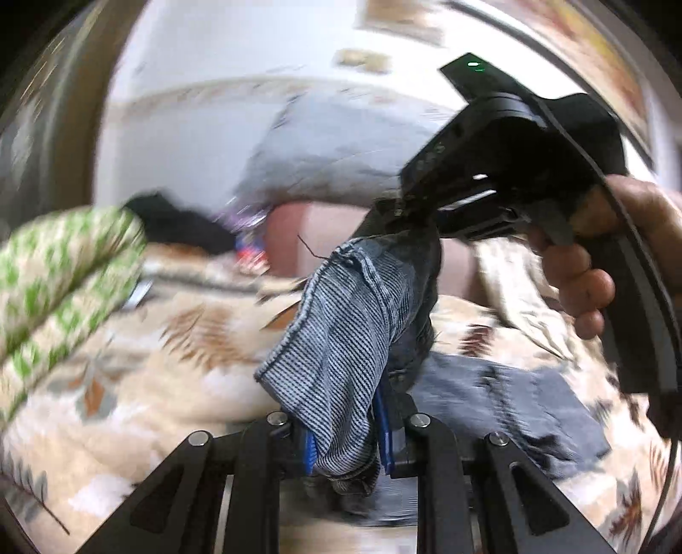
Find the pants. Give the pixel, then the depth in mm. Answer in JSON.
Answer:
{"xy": [341, 341], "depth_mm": 97}

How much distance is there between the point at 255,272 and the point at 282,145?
0.304 metres

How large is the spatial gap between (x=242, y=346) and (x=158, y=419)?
149mm

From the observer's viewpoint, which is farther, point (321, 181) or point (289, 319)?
point (321, 181)

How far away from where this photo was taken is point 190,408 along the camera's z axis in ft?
0.633

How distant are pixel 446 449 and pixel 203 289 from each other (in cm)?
44.5

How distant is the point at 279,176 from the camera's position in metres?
0.531

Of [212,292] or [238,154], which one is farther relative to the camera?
[238,154]

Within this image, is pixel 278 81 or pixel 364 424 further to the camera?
pixel 278 81

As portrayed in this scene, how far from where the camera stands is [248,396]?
23.1 centimetres

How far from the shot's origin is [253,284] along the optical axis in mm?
453

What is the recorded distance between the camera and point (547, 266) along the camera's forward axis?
0.273 feet

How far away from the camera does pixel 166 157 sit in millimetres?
687

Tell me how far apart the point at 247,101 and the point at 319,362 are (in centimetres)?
94.0

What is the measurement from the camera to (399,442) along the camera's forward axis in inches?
2.82

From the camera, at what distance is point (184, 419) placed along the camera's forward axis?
7.01 inches

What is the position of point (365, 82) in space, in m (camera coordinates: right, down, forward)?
(0.067, -0.723, 0.643)

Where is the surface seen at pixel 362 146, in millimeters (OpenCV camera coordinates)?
(42, -368, 549)
